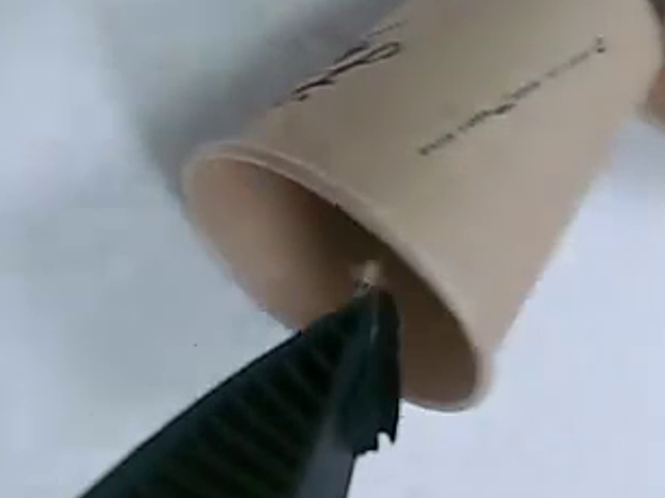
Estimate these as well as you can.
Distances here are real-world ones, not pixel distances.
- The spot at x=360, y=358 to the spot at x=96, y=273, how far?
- 10.2cm
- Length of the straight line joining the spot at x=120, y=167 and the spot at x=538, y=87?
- 8.8cm
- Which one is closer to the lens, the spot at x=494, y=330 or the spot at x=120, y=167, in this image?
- the spot at x=494, y=330
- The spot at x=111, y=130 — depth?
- 20.7cm
